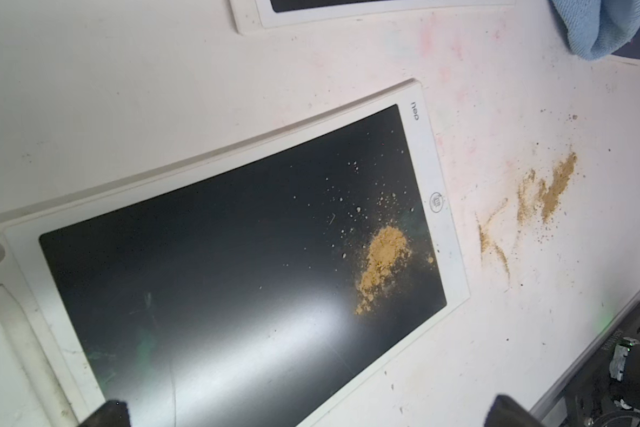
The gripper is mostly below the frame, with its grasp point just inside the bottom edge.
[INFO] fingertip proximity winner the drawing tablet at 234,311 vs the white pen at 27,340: the drawing tablet
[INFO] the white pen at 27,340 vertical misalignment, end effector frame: down: 0.021 m
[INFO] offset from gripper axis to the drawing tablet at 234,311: left: 0.038 m / down: 0.041 m
